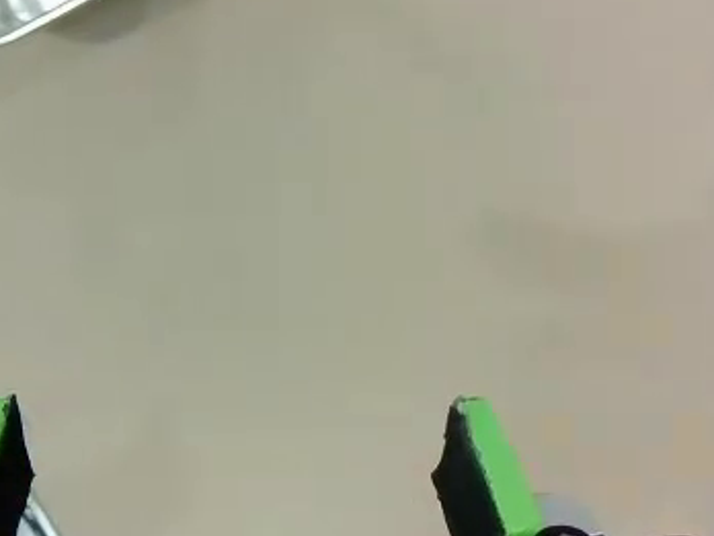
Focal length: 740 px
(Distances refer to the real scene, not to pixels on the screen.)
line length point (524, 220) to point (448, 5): 10.9 cm
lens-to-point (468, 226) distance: 36.1 cm
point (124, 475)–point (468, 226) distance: 24.0 cm
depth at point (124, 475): 40.7 cm
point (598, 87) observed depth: 34.1 cm
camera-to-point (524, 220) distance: 36.0 cm
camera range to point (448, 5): 33.2 cm
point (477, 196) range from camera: 35.7 cm
